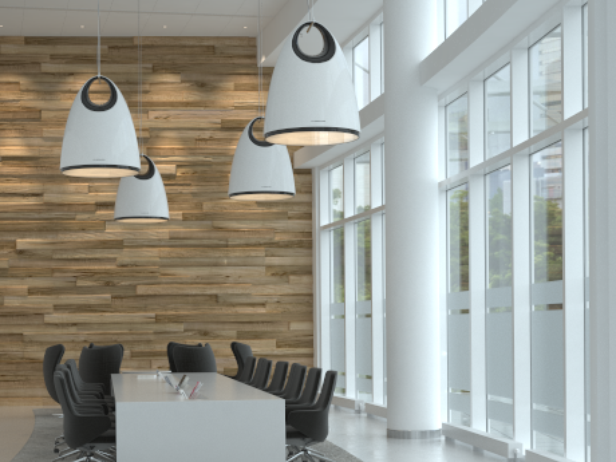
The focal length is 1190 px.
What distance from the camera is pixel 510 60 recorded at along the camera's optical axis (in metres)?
12.6

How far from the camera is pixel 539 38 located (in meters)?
12.2

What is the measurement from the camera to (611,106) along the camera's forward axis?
18.0 feet

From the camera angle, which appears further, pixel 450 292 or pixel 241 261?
pixel 241 261

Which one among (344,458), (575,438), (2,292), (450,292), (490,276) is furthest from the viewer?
(2,292)

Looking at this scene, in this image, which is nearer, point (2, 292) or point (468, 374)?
point (468, 374)

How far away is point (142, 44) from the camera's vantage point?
2186cm

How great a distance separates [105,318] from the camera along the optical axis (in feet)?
70.1

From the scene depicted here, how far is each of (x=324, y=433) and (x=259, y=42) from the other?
12.4 metres

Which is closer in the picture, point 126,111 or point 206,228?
point 126,111

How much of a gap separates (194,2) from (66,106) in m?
3.47

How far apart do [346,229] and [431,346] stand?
5878 millimetres

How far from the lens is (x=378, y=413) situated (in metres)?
17.4

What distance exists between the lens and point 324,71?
34.8ft

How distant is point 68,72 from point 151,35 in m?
1.65

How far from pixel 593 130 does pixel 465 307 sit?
284 inches

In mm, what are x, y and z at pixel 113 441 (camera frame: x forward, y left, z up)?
(10394, 1737, -1872)

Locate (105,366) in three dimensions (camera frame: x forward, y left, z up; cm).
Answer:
(1709, 296, -197)

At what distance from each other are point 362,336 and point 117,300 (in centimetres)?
473

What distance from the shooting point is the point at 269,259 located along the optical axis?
21888mm

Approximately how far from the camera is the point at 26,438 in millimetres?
14705

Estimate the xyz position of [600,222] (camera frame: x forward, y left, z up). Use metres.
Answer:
(5.53, -1.32, 0.03)

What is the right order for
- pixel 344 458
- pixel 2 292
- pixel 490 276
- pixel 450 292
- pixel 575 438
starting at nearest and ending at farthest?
1. pixel 575 438
2. pixel 344 458
3. pixel 490 276
4. pixel 450 292
5. pixel 2 292
